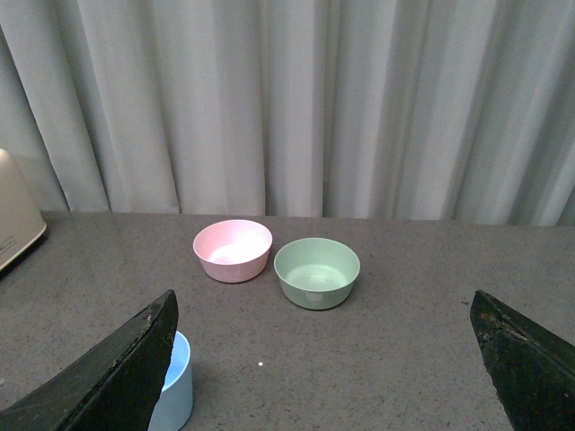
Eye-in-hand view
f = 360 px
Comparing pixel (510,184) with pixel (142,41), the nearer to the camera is pixel (142,41).
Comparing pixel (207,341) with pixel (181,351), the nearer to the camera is pixel (181,351).
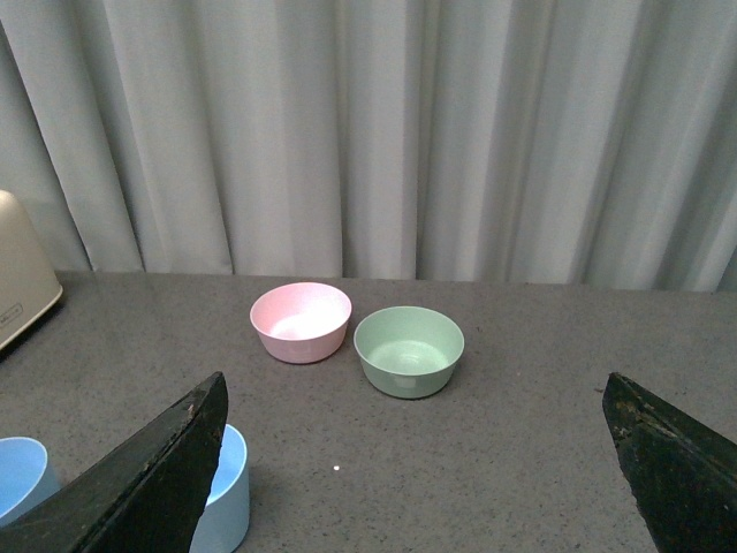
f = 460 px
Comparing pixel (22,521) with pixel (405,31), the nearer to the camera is pixel (22,521).
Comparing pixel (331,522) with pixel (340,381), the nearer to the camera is pixel (331,522).
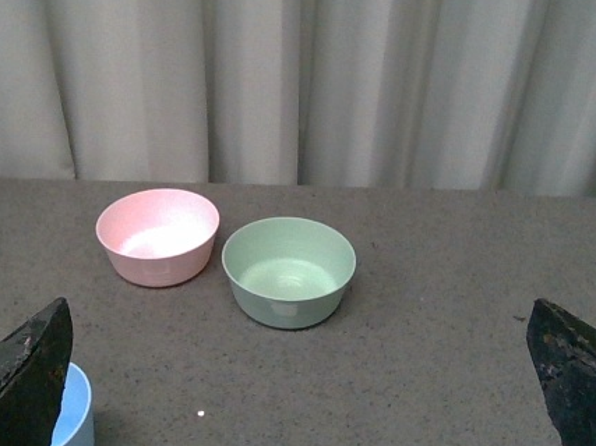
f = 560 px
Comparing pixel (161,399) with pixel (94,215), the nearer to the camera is pixel (161,399).
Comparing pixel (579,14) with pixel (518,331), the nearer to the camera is pixel (518,331).
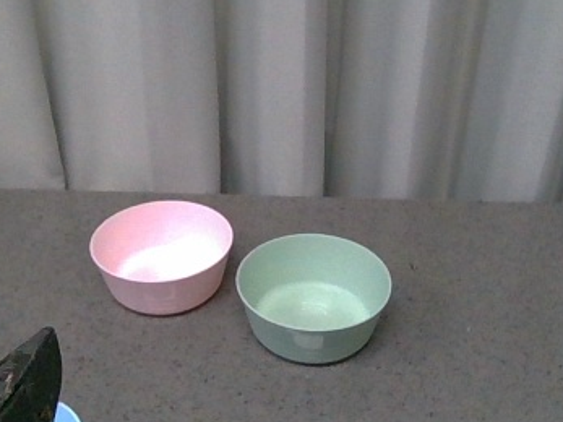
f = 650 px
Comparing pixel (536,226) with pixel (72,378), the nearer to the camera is pixel (72,378).
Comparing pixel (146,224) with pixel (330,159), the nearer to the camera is pixel (146,224).
